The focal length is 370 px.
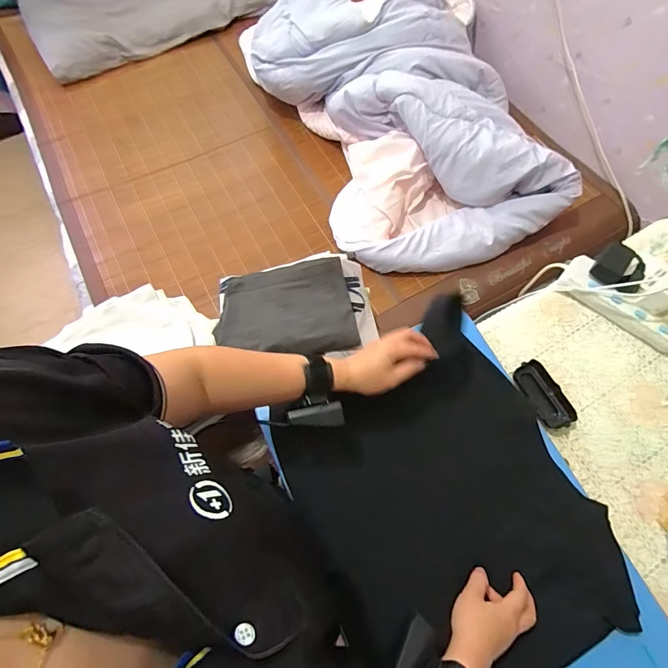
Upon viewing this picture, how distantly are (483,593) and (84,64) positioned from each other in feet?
6.844

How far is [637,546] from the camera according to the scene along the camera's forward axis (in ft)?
1.789

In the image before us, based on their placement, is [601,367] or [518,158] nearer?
[601,367]

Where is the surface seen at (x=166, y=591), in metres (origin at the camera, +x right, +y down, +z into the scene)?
(-0.073, 0.112, 0.163)

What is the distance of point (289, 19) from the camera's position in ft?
3.817

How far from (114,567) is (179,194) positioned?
1263mm

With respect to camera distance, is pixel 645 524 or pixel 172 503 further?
pixel 645 524

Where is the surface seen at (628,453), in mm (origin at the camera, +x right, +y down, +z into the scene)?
(464, 189, 590)

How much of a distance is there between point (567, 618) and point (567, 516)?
0.123 meters

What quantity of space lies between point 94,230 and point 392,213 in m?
0.912

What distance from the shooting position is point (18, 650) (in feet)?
0.459

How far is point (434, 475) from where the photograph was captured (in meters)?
0.570

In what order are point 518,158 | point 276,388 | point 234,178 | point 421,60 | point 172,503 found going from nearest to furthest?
1. point 172,503
2. point 276,388
3. point 518,158
4. point 421,60
5. point 234,178

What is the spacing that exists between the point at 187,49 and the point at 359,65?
84.8 cm

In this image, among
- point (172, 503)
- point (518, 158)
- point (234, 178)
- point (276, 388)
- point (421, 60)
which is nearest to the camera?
point (172, 503)

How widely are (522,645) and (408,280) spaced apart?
0.810 metres

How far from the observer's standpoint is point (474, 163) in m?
0.970

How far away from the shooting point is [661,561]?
0.538 meters

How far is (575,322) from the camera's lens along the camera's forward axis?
66.7 centimetres

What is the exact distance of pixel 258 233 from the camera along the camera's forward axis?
46.40 inches

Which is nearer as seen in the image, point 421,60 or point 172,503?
point 172,503

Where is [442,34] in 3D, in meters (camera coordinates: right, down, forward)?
(0.319, -0.877, 1.096)

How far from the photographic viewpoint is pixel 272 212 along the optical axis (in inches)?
46.81
